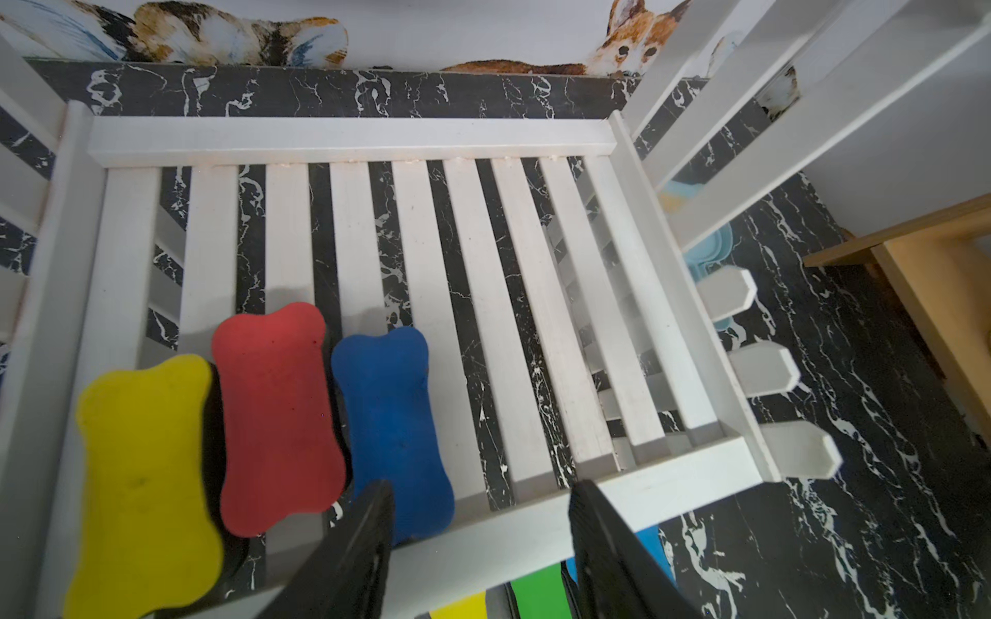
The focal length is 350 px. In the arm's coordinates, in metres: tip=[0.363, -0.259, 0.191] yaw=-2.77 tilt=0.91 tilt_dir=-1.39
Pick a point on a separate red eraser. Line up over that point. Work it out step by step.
Separate red eraser: at (287, 471)
Spot straight below the gripper: (458, 489)
Gap right in the picture ~ -0.059 m
Gap up in the picture ~ 0.006 m
Picture right, in the arm's axes = (cos(yaw), sin(yaw)) = (cos(-2.77), sin(-2.77)) = (-0.932, -0.363)
Picture up, in the arm's axes = (-sin(yaw), cos(yaw)) = (0.363, -0.932)
Move = gap right * picture right + gap up * picture up = -0.059 * (-0.932, -0.363) + 0.006 * (0.363, -0.932) = (0.057, 0.016) m
Target = tip + move = (0.363, -0.259) + (0.057, 0.016) = (0.420, -0.243) m
Length of the move = sqrt(0.057**2 + 0.016**2) = 0.059 m
Lined up to begin with (within 0.02 m)? 0.059 >= 0.02, so no
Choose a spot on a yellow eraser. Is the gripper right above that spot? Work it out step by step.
Yellow eraser: at (153, 549)
Spot straight below the gripper: (458, 489)
Gap right in the picture ~ -0.091 m
Gap up in the picture ~ -0.013 m
Picture right, in the arm's axes = (cos(yaw), sin(yaw)) = (cos(-2.77), sin(-2.77)) = (-0.932, -0.363)
Picture up, in the arm's axes = (-sin(yaw), cos(yaw)) = (0.363, -0.932)
Move = gap right * picture right + gap up * picture up = -0.091 * (-0.932, -0.363) + (-0.013) * (0.363, -0.932) = (0.080, 0.045) m
Target = tip + move = (0.363, -0.259) + (0.080, 0.045) = (0.443, -0.214) m
Length of the move = sqrt(0.080**2 + 0.045**2) = 0.092 m
Lined up (within 0.02 m)? 0.092 >= 0.02, so no
